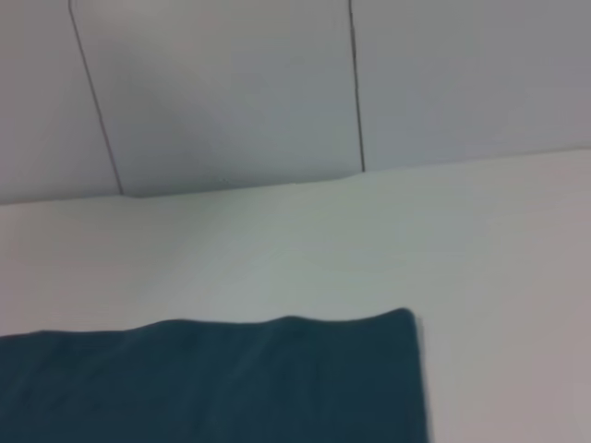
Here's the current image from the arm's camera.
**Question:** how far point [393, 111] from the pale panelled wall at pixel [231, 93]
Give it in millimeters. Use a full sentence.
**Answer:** Measured in 3D, the distance from point [393, 111] to the pale panelled wall at pixel [231, 93] is 236 mm.

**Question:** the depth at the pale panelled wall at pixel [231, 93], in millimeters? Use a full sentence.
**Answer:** Looking through the camera, the pale panelled wall at pixel [231, 93] is about 817 mm away.

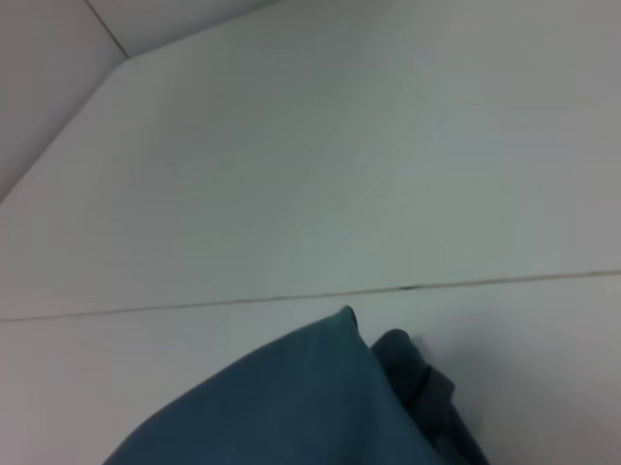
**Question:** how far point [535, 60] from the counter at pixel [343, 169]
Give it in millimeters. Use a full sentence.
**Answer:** Measured in 3D, the distance from point [535, 60] to the counter at pixel [343, 169] is 189 mm.

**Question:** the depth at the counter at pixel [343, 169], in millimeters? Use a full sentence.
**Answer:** Looking through the camera, the counter at pixel [343, 169] is about 569 mm away.

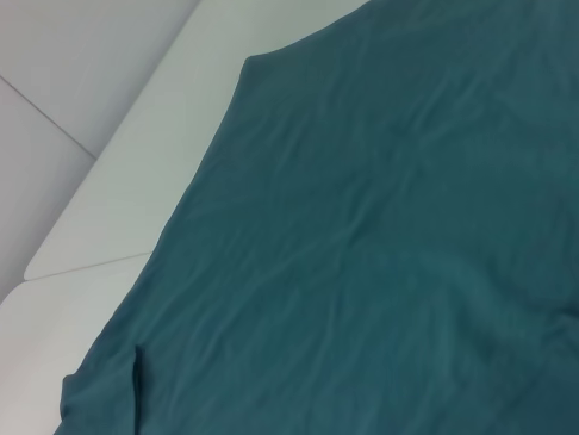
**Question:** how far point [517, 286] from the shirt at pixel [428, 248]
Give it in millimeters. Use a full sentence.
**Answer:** Measured in 3D, the distance from point [517, 286] to the shirt at pixel [428, 248] is 74 mm.

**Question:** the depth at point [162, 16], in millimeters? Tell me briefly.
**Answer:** Looking through the camera, point [162, 16] is about 1184 mm away.

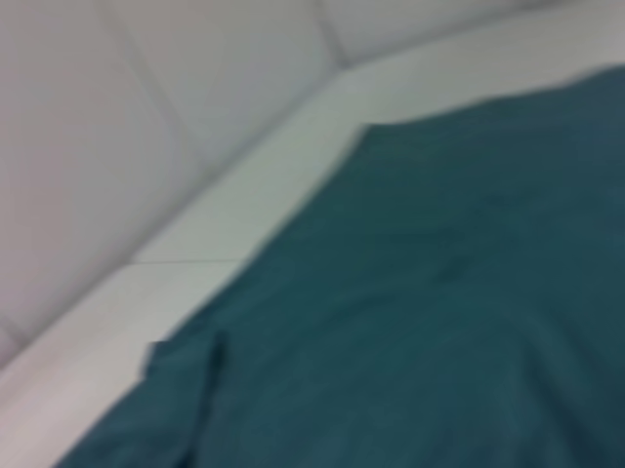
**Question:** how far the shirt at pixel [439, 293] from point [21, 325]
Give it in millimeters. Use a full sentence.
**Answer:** Measured in 3D, the distance from the shirt at pixel [439, 293] to point [21, 325] is 637 mm.

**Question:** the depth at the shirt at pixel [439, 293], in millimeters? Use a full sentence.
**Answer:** Looking through the camera, the shirt at pixel [439, 293] is about 439 mm away.

